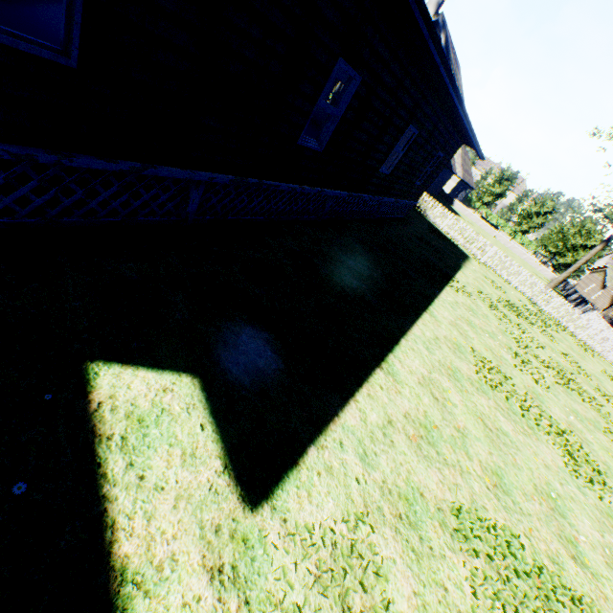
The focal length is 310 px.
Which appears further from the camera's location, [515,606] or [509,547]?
[509,547]

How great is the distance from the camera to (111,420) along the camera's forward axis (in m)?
2.84

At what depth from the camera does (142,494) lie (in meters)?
2.56

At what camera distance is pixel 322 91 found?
5.76 m

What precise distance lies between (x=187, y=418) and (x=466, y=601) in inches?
144

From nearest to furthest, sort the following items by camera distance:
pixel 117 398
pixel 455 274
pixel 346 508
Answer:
pixel 117 398
pixel 346 508
pixel 455 274

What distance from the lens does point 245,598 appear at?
8.00 feet

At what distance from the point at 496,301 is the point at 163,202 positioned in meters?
15.1

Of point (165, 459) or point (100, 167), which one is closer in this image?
point (165, 459)

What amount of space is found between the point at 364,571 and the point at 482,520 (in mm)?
2259

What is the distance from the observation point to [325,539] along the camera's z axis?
3061 millimetres

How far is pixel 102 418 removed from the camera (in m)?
2.81

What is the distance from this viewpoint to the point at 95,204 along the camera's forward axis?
429cm

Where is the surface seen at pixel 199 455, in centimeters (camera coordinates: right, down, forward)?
(-105, 146, 301)

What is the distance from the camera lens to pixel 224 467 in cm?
305

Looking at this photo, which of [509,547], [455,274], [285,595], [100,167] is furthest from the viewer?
[455,274]

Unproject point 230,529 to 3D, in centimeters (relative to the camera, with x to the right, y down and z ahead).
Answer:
(-67, 197, 271)

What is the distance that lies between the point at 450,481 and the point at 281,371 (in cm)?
302

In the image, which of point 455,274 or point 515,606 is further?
point 455,274

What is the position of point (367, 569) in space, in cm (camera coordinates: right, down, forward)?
(61, 263, 307)

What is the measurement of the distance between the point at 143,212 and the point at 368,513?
209 inches

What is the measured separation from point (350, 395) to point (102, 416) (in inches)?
127

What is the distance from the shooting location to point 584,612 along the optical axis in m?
4.11
